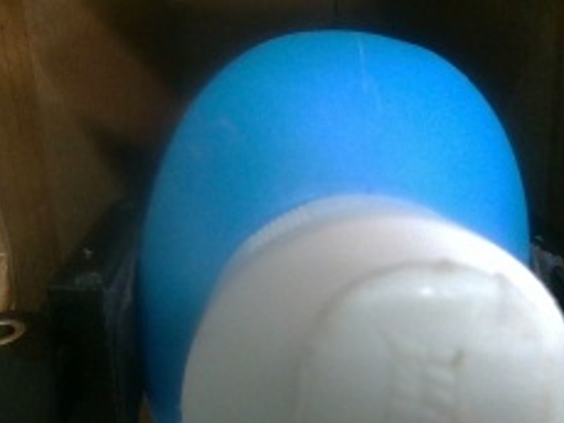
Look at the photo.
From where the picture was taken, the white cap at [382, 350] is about 2 in away.
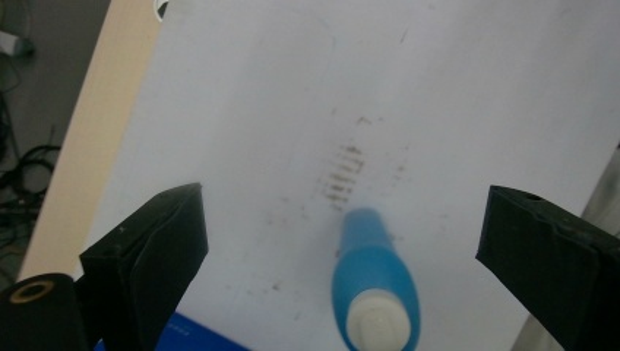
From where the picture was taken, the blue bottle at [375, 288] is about 7 in away.
